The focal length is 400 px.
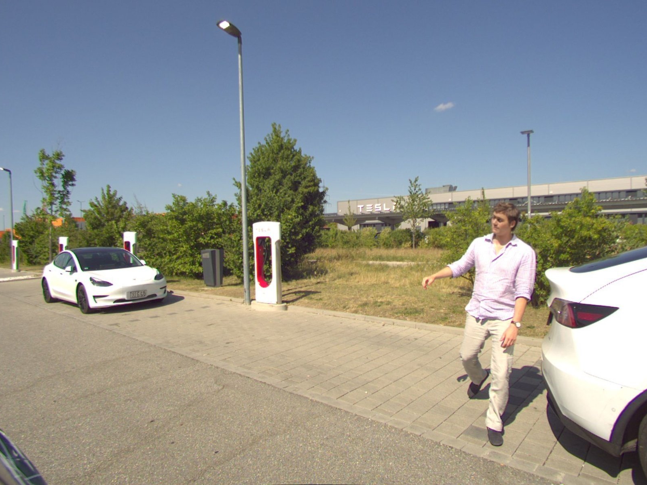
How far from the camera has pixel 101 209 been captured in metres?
30.7

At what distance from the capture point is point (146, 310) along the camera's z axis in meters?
9.28

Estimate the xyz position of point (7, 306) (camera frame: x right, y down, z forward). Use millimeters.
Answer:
(-8032, 1596, 10170)

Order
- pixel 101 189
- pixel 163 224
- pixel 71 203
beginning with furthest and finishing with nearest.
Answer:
pixel 101 189
pixel 71 203
pixel 163 224

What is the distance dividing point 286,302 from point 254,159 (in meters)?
8.61

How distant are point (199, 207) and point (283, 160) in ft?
12.3

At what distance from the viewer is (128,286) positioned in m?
8.99

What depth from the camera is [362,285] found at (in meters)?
10.9

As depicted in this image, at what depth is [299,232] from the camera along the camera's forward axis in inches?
498

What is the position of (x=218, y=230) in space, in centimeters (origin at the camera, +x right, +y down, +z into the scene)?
(-377, -42, 1434)

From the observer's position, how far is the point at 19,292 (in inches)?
543

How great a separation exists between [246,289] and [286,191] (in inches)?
201

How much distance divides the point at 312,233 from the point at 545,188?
57856 mm

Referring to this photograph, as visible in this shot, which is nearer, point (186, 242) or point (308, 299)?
point (308, 299)

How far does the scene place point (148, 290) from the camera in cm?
929

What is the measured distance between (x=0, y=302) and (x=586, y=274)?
13.7 meters

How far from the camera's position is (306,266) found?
14840 mm

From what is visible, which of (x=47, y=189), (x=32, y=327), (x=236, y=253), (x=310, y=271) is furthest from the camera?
(x=47, y=189)

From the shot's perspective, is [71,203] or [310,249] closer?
[310,249]

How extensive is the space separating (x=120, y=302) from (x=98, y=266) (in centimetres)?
340

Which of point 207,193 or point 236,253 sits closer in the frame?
point 236,253

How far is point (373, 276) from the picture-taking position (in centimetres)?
1191

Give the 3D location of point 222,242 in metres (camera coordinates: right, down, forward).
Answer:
(-3.43, -0.01, 13.55)
